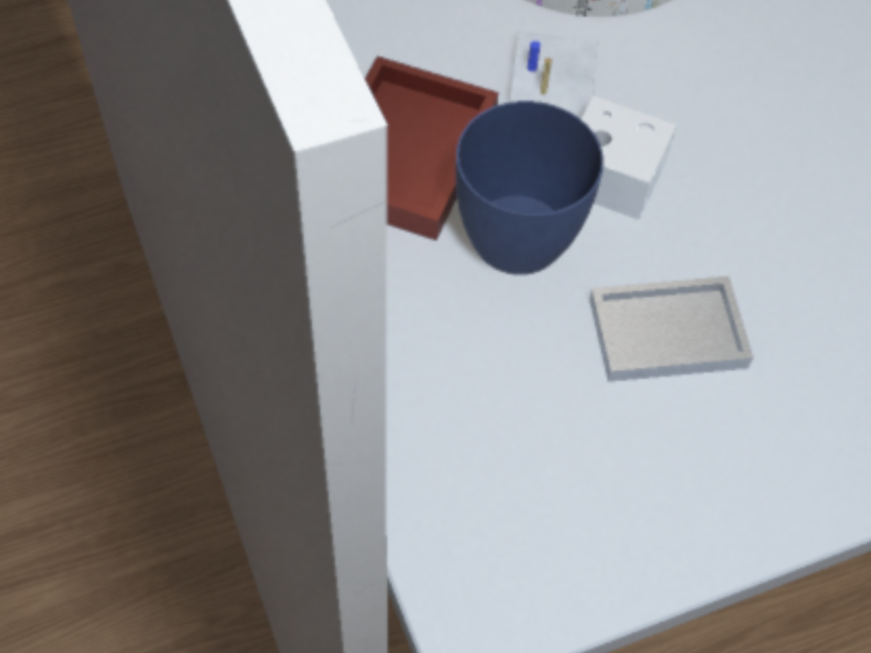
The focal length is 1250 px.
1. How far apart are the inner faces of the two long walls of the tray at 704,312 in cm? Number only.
5.5
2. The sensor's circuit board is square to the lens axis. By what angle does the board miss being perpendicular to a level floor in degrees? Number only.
58
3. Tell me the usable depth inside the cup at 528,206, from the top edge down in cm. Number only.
8.5
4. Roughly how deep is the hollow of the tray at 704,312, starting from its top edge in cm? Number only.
0.9
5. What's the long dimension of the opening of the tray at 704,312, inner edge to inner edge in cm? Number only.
8.6
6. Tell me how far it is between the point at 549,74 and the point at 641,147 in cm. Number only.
10.0
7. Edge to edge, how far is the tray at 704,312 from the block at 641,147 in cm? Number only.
6.4
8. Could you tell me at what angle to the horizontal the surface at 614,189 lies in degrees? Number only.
90
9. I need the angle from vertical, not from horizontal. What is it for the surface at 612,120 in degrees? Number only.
88
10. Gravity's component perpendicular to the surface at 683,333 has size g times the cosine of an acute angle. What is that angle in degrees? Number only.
0
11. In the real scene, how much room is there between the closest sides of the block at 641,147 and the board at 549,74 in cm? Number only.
0.7
